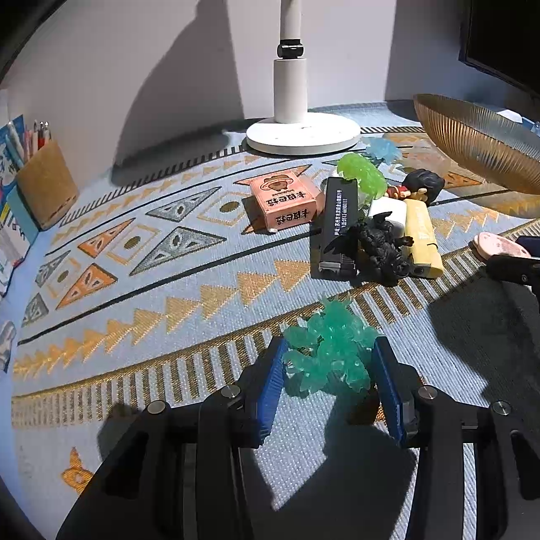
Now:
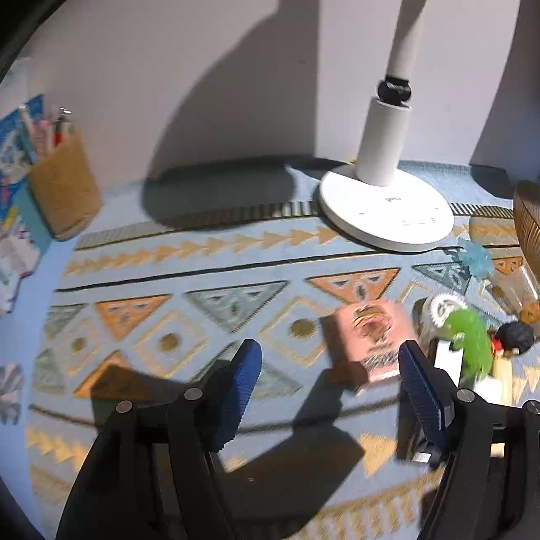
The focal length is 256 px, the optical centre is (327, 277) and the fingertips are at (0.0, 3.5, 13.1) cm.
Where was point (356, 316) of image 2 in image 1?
[264, 181]
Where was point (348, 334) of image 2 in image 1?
[257, 191]
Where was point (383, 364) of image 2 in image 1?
[284, 200]
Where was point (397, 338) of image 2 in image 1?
[297, 187]
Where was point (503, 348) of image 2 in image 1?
[409, 190]
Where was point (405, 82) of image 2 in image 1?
[296, 41]
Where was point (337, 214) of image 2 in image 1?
[257, 141]
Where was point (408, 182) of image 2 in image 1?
[320, 117]
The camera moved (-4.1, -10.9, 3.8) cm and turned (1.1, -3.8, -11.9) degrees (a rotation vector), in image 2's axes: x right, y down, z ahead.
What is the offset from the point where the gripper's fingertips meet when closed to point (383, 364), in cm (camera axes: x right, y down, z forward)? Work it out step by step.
Match in image 1: (284, 200)
Lens distortion: small
With the camera's turn undone = (284, 200) rotated by (-1.1, 3.8, 11.9) degrees = (317, 200)
Shift in y = 200 - 364 = -164 px
Pixels from centre = 200 - 277 = -77 px
Depth = (focal length × move down - pixels from centre × move ahead) / shift = (256 × (-10.9) - (-77) × 3.8) / (-164) = (-2790.4 - (-292.6)) / (-164) = -2497.8 / (-164) = 15.2 cm
Right of the camera ≈ 3.5 cm
Down from the camera ≈ 5.5 cm
From the fingertips = (right, down, depth) - fingertips = (3.5, 5.5, 15.2) - (0.0, 3.5, 13.1) = (3.5, 2.0, 2.1) cm
If I closed now, would that point be between the fingertips? no
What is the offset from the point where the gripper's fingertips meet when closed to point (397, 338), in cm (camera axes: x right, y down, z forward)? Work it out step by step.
Match in image 1: (297, 187)
Lens distortion: small
With the camera's turn undone = (297, 187) rotated by (-1.1, 3.8, 11.9) degrees = (333, 190)
Shift in y = 190 - 338 = -148 px
Pixels from centre = 190 - 277 = -87 px
Depth = (focal length × move down - pixels from centre × move ahead) / shift = (256 × (-10.9) - (-87) × 3.8) / (-148) = (-2790.4 - (-330.6)) / (-148) = -2459.8 / (-148) = 16.6 cm
Right of the camera ≈ 4.8 cm
Down from the camera ≈ 4.1 cm
From the fingertips = (right, down, depth) - fingertips = (4.8, 4.1, 16.6) - (0.0, 3.5, 13.1) = (4.8, 0.6, 3.5) cm
If I closed now, would that point be between the fingertips? no
